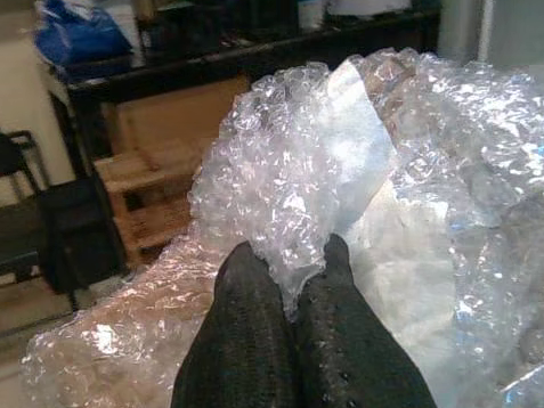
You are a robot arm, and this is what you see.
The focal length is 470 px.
Operator: What's the z-distance of the spot at 347,88 from the camera? (Unit: cm)
Robot: 12.0cm
Operator: Depth to the spot at 124,381, please. (Unit: cm)
Robot: 10.6cm
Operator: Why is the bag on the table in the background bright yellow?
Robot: The bag on the table is actually blue, not yellow.
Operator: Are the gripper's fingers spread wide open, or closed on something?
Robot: Closed on some bubble wrap
Operator: Guess how far the bubble wrap wad at 420,218 is from the lens. (Unit: cm)
Robot: 10.8cm
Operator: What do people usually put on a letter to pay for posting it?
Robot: A postage stamp
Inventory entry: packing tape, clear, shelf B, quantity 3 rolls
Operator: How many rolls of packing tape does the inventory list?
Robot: 3 rolls
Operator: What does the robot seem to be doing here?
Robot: Picking up bubble wrap
Operator: Estimate the camera's range to the spot at 10,253. (Unit: cm)
Robot: 94.8cm
